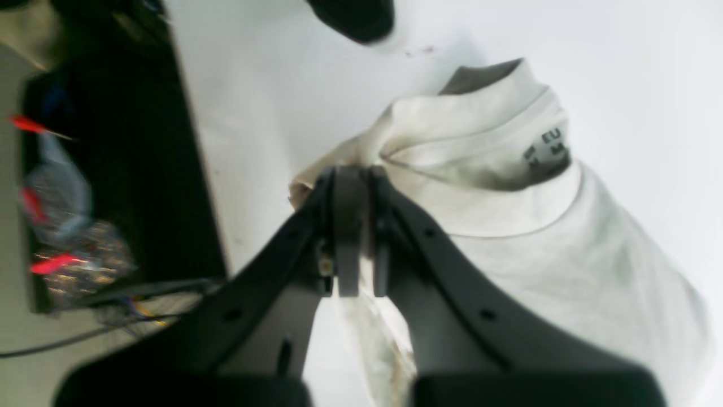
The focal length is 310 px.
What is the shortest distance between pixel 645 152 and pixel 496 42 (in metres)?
0.135

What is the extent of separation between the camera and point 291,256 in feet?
0.247

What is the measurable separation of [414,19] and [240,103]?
0.508 ft

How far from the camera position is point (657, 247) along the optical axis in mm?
202

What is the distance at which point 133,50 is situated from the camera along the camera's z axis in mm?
610

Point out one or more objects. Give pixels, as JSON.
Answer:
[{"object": "size tag", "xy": [548, 148]}]

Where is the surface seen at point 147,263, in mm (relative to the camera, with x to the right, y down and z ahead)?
(-364, 100, 523)

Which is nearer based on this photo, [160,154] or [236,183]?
[236,183]

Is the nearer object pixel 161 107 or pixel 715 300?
pixel 715 300

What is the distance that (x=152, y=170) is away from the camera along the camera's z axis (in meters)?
0.556

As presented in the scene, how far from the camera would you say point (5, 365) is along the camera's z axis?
3.023ft

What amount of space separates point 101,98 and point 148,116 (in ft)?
0.347

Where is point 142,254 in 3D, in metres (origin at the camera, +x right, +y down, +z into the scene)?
(-0.373, 0.086, 0.524)

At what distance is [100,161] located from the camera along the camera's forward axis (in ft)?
1.831

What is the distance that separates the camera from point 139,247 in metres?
0.525

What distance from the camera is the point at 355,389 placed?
215mm

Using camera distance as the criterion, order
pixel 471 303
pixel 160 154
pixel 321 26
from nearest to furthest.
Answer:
pixel 471 303
pixel 321 26
pixel 160 154

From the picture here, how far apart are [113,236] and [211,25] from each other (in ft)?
1.481
